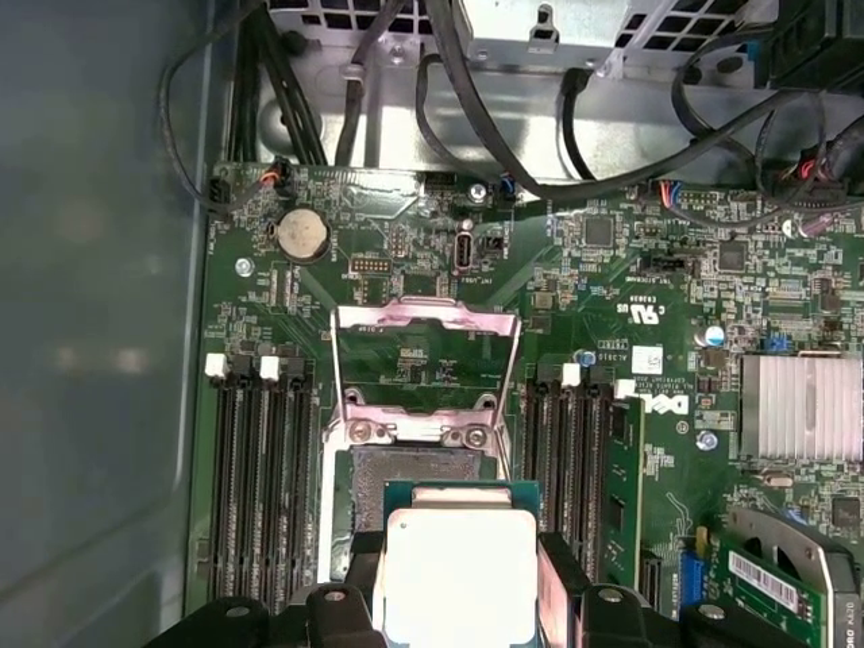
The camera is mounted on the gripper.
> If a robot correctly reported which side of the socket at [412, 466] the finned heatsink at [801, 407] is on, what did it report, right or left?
right
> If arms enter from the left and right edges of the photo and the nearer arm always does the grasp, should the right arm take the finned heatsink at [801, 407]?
yes
